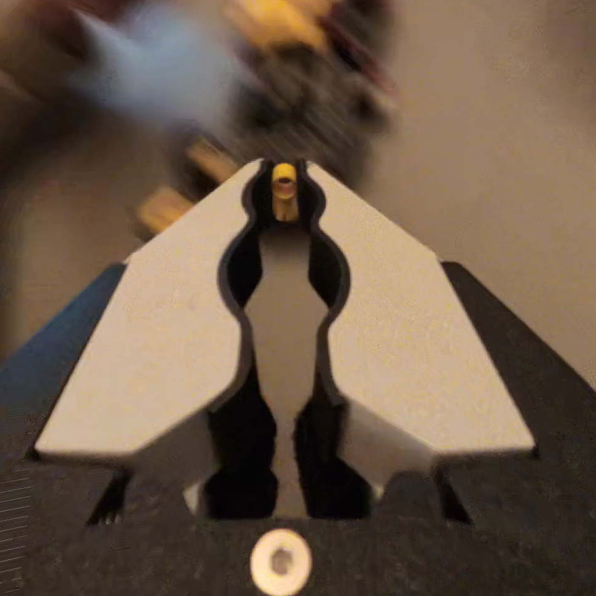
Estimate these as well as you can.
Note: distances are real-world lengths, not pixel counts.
Measured point to point, point 207,436 and point 328,152 are 20.5 cm apart.
The estimated depth of point 328,152 from the camera is 25.2 cm.
Point 7,428 sits 6.9 cm from the camera.
The estimated depth of point 54,174 from the camera is 39.8 cm.
The image puts point 297,235 at a depth of 28.4 cm.
By my estimate, point 207,436 is 7.2 cm from the camera.
